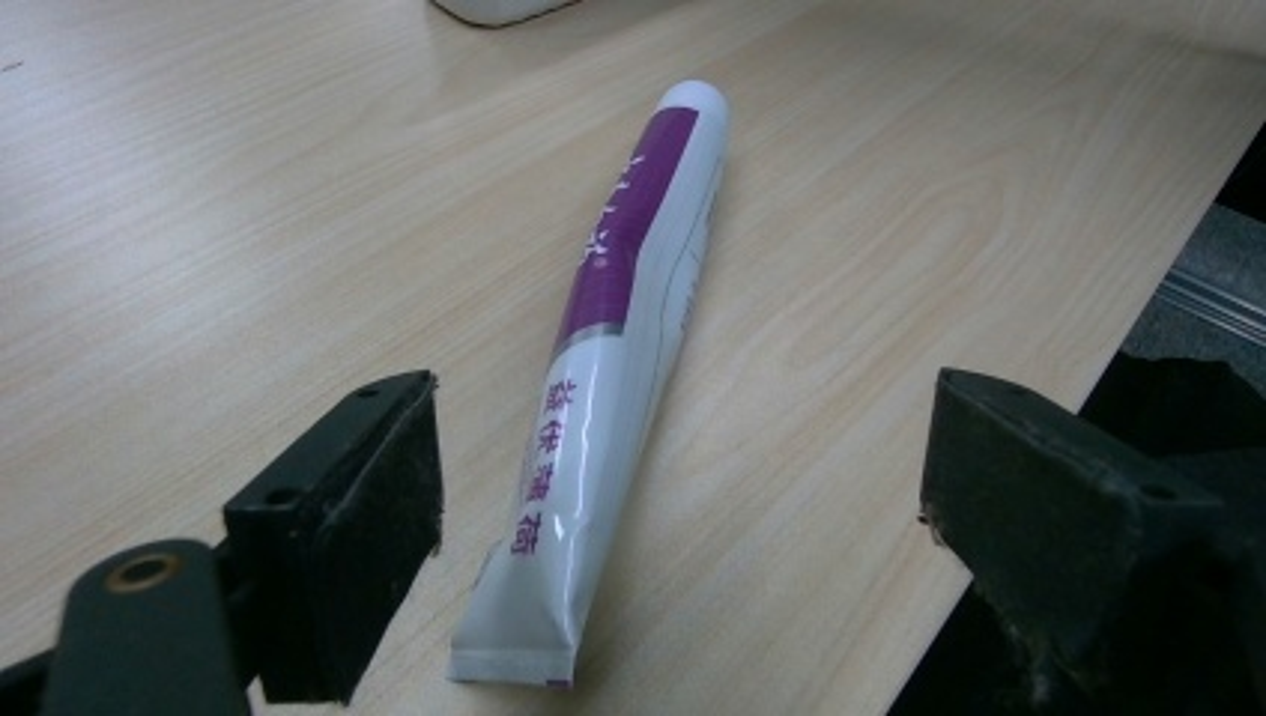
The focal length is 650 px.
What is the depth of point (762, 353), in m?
0.185
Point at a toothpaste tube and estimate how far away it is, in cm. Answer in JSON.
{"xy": [515, 639], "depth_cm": 11.8}
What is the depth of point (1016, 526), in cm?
7.5
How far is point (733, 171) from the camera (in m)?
0.238
